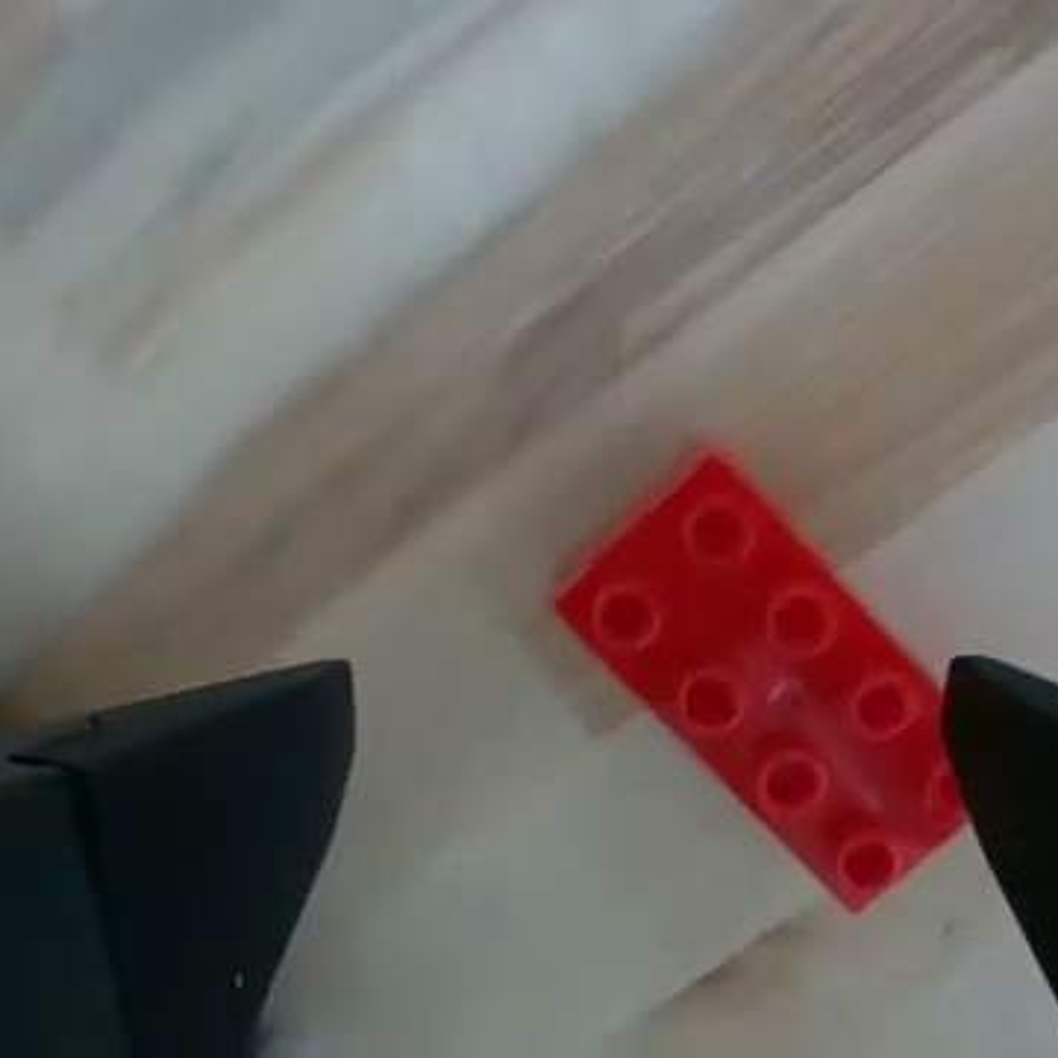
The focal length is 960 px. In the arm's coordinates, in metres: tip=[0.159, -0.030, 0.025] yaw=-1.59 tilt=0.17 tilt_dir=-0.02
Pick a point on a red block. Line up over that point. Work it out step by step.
Red block: at (709, 603)
Spot straight below the gripper: (638, 645)
Offset right in the picture ≈ 0.009 m
Offset up in the picture ≈ 0.006 m
Picture right, in the arm's axes = (cos(yaw), sin(yaw)) = (cos(-1.59), sin(-1.59)) = (-0.019, -1.000)
Picture up, in the arm's axes = (-sin(yaw), cos(yaw)) = (1.000, -0.019)
Move = offset right × picture right + offset up × picture up = 0.009 × (-0.019, -1.000) + 0.006 × (1.000, -0.019) = (0.006, -0.009) m
Goal = tip + move = (0.159, -0.030) + (0.006, -0.009) = (0.165, -0.039) m
Distance to move = √(0.006² + (-0.009)²) = 0.011 m
Lined up already (within 0.02 m)? 0.011 < 0.02, so yes
